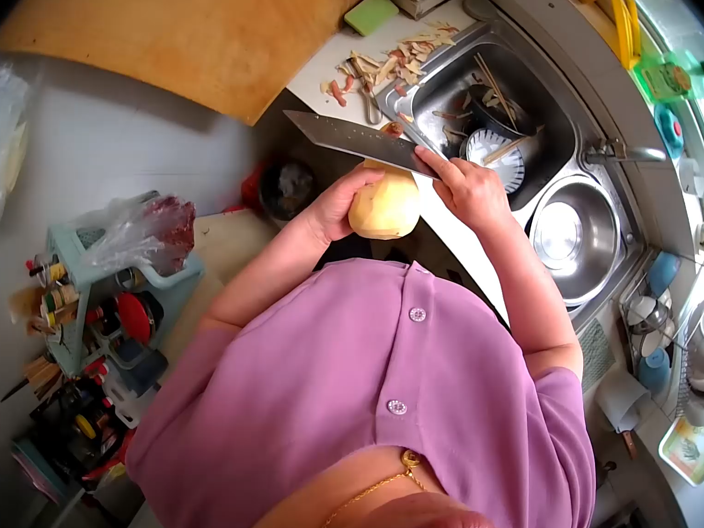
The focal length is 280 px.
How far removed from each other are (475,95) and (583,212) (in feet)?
1.416

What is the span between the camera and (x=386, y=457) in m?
0.155

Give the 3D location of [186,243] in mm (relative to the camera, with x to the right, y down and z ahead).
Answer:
(-380, -52, 570)

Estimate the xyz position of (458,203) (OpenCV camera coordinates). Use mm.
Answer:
(127, -73, 317)

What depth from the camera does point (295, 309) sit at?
9.73 inches

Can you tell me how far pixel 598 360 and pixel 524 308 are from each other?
0.612 meters

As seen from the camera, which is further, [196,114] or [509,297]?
[196,114]

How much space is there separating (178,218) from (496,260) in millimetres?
609

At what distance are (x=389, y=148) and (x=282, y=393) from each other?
0.264m

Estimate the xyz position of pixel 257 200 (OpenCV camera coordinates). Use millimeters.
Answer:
(-388, -265, 1104)

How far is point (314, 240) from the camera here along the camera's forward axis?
0.357 m

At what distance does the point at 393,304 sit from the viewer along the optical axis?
0.860 ft

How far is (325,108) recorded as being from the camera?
1.670ft

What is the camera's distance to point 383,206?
30.9cm

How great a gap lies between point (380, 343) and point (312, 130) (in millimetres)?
209

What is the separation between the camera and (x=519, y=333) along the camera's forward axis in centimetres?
32.2

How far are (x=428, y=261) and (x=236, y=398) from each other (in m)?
1.150

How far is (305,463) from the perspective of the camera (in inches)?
5.58

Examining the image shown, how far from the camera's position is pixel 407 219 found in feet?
1.069
